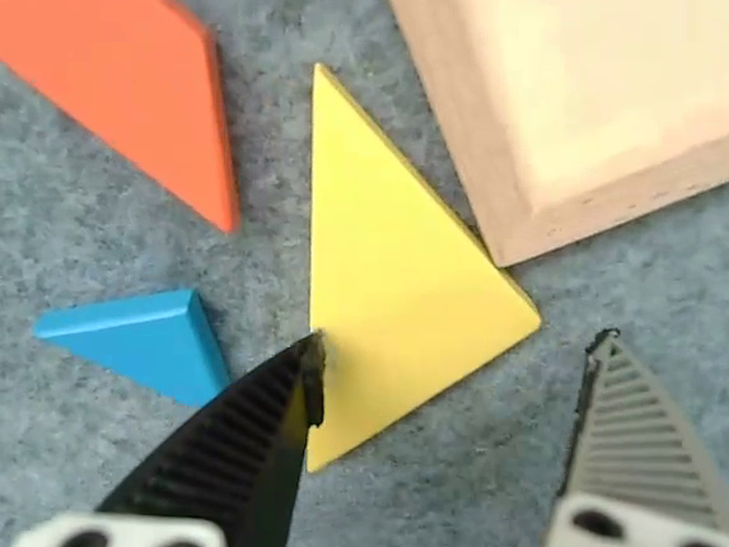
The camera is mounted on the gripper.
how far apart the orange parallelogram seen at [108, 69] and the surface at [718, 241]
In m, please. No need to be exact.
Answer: About 0.12 m
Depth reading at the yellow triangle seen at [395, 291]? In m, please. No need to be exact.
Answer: About 0.12 m
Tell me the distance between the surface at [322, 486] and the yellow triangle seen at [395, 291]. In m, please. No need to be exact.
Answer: About 0.07 m
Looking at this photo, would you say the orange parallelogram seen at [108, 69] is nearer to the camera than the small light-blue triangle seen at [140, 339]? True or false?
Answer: True
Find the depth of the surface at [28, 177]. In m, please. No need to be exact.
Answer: About 0.11 m
